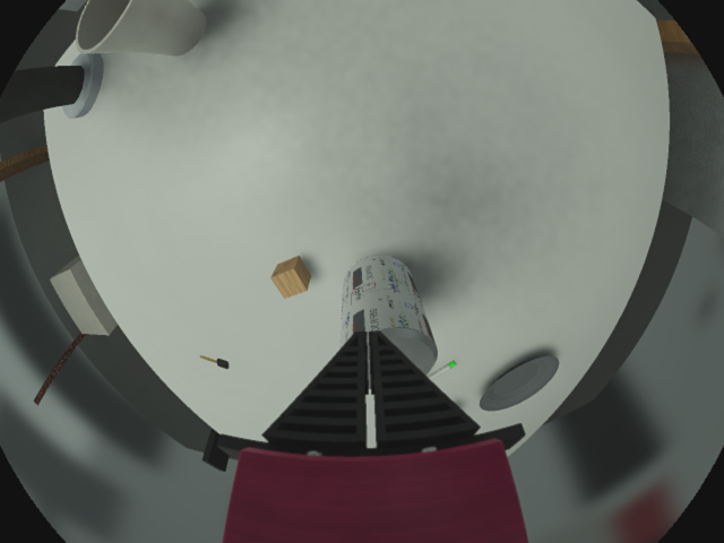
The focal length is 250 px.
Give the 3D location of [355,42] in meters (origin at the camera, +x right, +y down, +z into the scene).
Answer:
(-0.005, -0.188, 0.144)

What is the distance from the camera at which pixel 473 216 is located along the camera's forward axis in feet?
0.75

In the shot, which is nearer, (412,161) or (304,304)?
(412,161)

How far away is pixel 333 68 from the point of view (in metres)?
0.16

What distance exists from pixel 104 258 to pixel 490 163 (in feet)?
1.69

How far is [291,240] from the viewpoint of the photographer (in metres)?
0.24

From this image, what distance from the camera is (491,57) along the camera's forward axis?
0.476 feet

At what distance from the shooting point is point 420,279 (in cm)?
26.6

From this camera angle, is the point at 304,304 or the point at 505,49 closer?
the point at 505,49

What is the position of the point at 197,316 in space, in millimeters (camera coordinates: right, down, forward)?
(-225, 61, 287)

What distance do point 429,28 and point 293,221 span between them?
220 mm

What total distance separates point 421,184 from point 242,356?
33.1 centimetres

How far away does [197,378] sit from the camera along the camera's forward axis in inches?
14.48

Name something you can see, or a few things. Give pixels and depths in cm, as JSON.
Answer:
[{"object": "key", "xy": [217, 361], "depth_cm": 33.2}, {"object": "block", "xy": [291, 277], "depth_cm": 22.8}, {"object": "can", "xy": [387, 309], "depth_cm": 17.3}, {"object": "plate", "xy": [519, 384], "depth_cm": 40.5}, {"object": "pen", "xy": [441, 370], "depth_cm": 34.6}]

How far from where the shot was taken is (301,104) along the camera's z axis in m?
0.17

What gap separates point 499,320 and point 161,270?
1.501 ft

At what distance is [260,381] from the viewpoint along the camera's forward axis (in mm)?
362

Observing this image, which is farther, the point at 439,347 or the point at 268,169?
the point at 439,347
